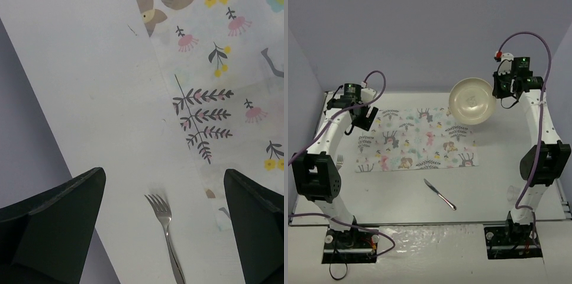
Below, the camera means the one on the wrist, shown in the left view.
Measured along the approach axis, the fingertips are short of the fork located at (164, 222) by 5.2 centimetres.
